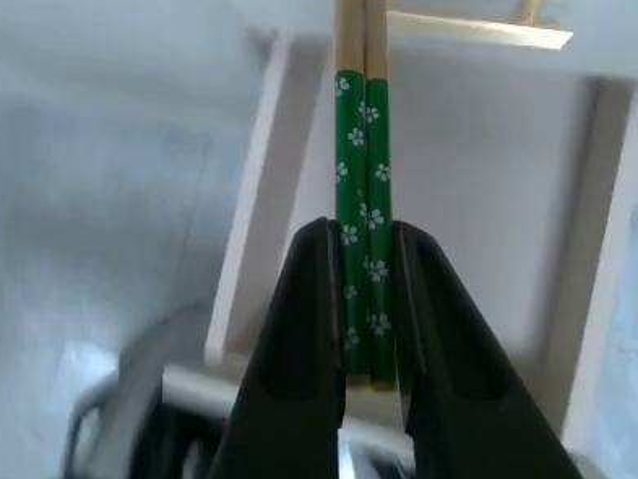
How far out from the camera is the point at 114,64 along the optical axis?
0.679 meters

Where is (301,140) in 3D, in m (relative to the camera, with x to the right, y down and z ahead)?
(-0.021, -0.115, 0.624)

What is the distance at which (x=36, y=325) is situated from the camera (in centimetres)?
121.1

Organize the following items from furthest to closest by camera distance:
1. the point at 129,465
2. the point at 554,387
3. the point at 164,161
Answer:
the point at 164,161 > the point at 129,465 > the point at 554,387

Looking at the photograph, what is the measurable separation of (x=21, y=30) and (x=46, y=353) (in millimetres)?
817

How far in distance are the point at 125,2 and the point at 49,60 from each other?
311 millimetres

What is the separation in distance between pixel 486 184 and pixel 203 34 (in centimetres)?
35.6

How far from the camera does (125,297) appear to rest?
1151mm

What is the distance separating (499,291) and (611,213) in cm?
17.3

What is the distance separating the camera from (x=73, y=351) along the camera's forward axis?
3.897ft

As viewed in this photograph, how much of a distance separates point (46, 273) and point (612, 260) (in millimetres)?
1148

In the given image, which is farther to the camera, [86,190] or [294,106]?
[86,190]

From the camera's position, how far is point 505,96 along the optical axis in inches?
24.69

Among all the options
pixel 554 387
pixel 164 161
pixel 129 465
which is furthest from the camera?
pixel 164 161

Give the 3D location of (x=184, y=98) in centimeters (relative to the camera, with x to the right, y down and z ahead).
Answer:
(-19.4, -20.3, 77.0)

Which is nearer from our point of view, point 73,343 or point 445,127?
point 445,127

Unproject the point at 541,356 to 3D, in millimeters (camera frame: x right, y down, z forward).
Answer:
(252, 133, 595)

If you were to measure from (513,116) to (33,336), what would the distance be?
44.33 inches

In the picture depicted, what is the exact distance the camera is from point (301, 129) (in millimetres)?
614

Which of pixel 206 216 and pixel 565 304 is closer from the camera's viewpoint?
pixel 565 304

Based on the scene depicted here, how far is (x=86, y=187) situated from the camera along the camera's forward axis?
1182mm

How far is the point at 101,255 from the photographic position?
116.6cm

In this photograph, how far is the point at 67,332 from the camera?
1190 mm
